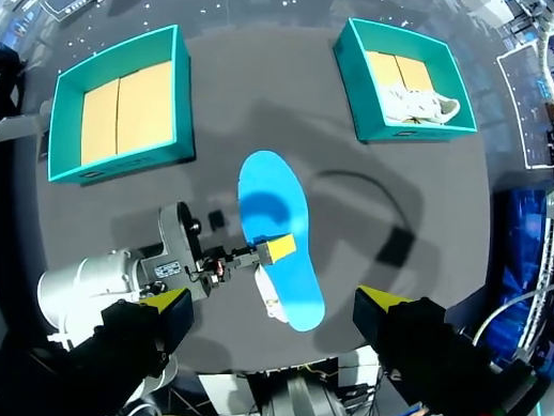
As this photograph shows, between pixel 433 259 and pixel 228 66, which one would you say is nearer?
pixel 228 66

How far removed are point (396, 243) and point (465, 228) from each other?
13.33 inches

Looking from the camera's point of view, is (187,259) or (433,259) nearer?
(187,259)

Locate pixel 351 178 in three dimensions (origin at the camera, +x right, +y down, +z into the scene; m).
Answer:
(0.186, -0.075, 0.544)

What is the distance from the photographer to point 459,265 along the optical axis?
0.597m

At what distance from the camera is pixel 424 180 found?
0.567 metres

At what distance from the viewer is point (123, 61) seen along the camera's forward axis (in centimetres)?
39.4

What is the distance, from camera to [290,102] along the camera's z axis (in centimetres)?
52.1

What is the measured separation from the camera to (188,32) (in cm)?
48.0

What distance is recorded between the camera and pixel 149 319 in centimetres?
6.3

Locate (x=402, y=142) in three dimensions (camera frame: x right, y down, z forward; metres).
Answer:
(0.356, -0.185, 0.555)

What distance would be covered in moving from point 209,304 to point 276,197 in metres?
0.387

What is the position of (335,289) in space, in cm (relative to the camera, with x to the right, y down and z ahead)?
(15.2, 21.1, 55.1)

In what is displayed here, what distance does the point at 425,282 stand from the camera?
582 millimetres

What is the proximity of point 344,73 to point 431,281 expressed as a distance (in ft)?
2.233

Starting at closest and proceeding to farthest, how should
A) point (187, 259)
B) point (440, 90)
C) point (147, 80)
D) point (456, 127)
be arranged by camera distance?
point (187, 259), point (456, 127), point (147, 80), point (440, 90)

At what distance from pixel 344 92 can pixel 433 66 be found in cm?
38.8

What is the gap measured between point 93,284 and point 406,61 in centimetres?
92.9

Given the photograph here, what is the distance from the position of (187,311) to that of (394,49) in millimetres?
787

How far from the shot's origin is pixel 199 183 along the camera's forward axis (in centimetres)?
50.9

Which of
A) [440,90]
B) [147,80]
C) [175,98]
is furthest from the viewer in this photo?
[440,90]

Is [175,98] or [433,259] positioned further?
[433,259]

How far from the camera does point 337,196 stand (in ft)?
1.779
